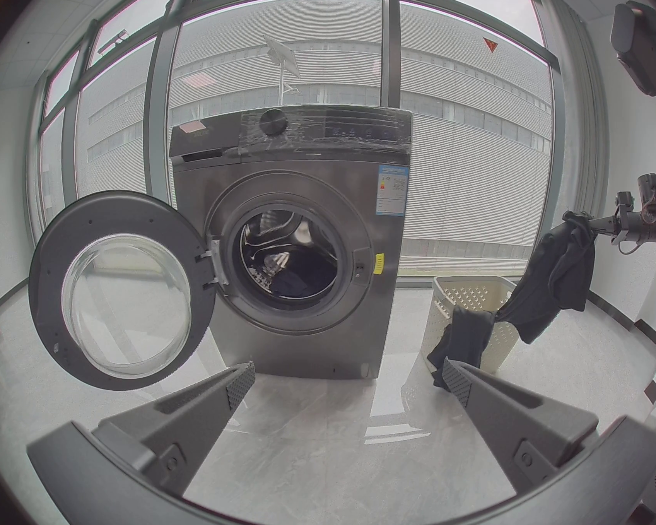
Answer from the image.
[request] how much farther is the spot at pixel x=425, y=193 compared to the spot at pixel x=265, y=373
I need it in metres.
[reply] The depth gap between the spot at pixel x=265, y=373 and the farther spot at pixel x=425, y=193 is 0.431 metres.
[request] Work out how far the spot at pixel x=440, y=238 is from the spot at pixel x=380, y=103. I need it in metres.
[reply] The spot at pixel x=440, y=238 and the spot at pixel x=380, y=103 sit about 0.926 metres from each other.
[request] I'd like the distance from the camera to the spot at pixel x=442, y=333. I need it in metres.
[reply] The photo places the spot at pixel x=442, y=333 at a depth of 0.584 metres.
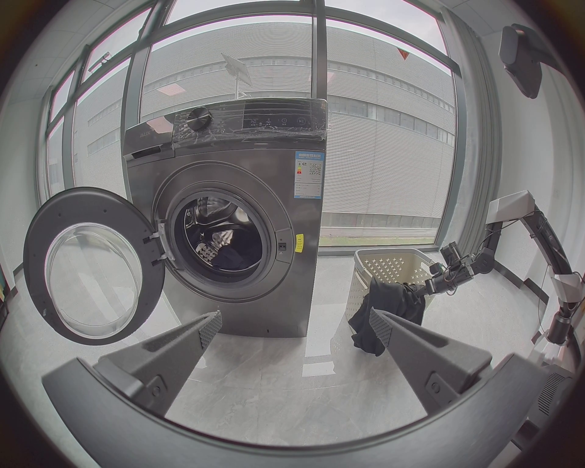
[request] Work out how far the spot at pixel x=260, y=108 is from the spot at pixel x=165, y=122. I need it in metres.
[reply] The spot at pixel x=260, y=108 and the spot at pixel x=165, y=122 sit about 0.253 metres from each other.
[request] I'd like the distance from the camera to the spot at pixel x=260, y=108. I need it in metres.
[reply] The photo places the spot at pixel x=260, y=108 at a depth of 0.289 metres.
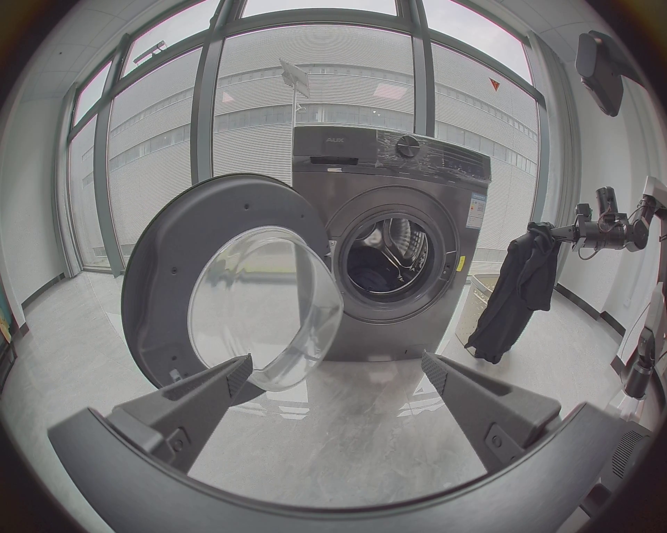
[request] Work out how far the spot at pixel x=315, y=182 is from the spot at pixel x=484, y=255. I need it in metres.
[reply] The spot at pixel x=315, y=182 and the spot at pixel x=484, y=255 sit about 1.722 metres from each other.
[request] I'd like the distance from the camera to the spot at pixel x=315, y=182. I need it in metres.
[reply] The photo places the spot at pixel x=315, y=182 at a depth of 0.436 metres.
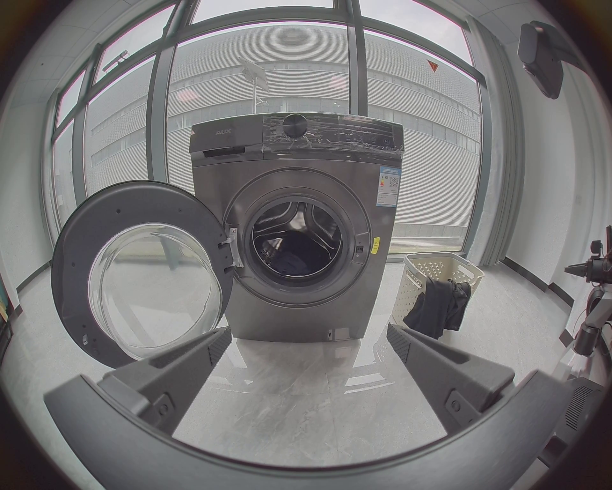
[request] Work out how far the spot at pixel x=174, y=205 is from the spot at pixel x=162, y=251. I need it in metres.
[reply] The spot at pixel x=174, y=205 and the spot at pixel x=162, y=251 sit about 0.098 metres from each other.
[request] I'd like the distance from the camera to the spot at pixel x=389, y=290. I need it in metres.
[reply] The photo places the spot at pixel x=389, y=290 at a depth of 1.010 metres.
